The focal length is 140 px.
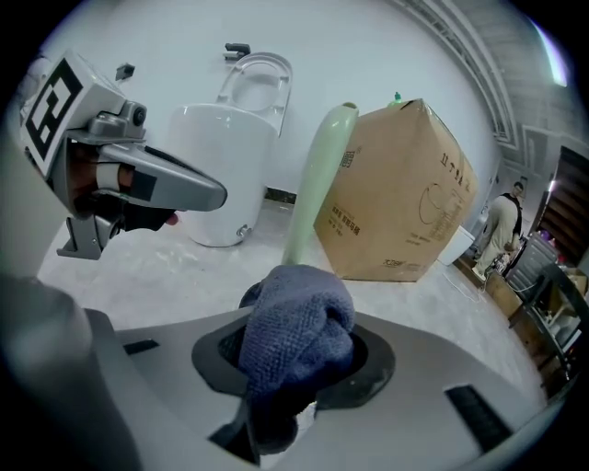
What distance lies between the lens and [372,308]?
0.407m

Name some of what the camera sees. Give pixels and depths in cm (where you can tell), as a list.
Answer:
- cloth [299, 336]: 5.8 cm
- handle [317, 179]

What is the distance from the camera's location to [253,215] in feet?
1.698

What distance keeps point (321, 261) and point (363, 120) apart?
0.627 metres

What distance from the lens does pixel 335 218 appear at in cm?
59.5

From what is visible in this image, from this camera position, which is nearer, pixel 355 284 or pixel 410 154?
pixel 410 154

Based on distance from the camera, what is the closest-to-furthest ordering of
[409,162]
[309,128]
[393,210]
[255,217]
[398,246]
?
1. [409,162]
2. [393,210]
3. [398,246]
4. [255,217]
5. [309,128]

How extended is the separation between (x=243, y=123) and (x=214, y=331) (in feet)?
1.236

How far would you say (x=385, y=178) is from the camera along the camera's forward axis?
1.131 feet

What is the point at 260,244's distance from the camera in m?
0.558

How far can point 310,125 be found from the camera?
2.716ft

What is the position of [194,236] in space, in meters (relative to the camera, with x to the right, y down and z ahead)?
(-0.355, 0.001, 0.428)

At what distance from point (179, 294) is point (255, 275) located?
220 mm

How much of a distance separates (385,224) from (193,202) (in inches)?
17.90

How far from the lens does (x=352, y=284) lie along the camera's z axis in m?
0.492

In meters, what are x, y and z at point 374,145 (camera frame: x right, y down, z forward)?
(0.265, -0.306, 0.384)

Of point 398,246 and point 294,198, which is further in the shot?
point 294,198

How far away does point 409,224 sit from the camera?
0.374 metres
